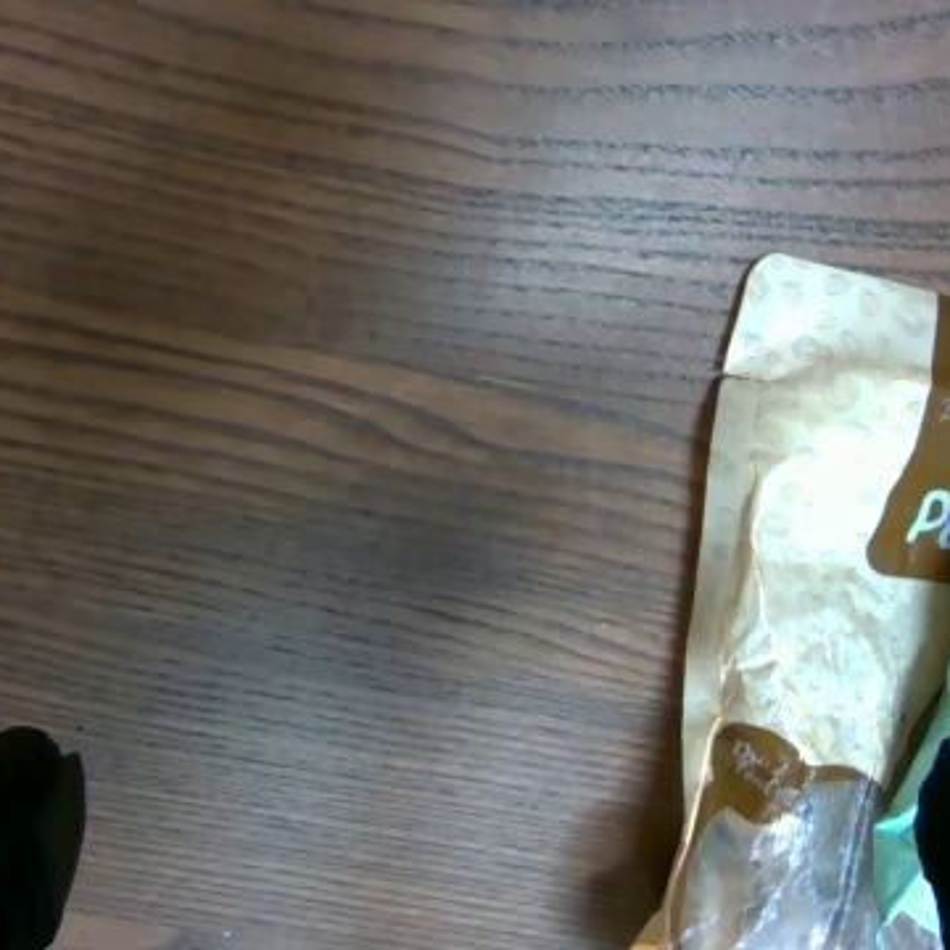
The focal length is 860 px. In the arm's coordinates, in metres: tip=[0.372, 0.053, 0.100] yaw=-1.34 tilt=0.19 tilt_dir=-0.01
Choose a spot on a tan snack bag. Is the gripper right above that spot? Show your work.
Tan snack bag: pixel (882, 381)
Going straight down, the gripper lands at: (452, 499)
Gap right in the picture ≈ 0.094 m
Gap up in the picture ≈ 0.029 m
Picture right, in the arm's axes = (cos(yaw), sin(yaw)) = (cos(-1.34), sin(-1.34)) = (0.229, -0.973)
Picture up, in the arm's axes = (-sin(yaw), cos(yaw)) = (0.973, 0.229)
Move = gap right × picture right + gap up × picture up = 0.094 × (0.229, -0.973) + 0.029 × (0.973, 0.229) = (0.050, -0.085) m
Goal = tip + move = (0.372, 0.053) + (0.050, -0.085) = (0.422, -0.032) m
Length of the move = √(0.050² + (-0.085)²) = 0.099 m
Lined up (within 0.02 m)? 0.099 ≥ 0.02, so no
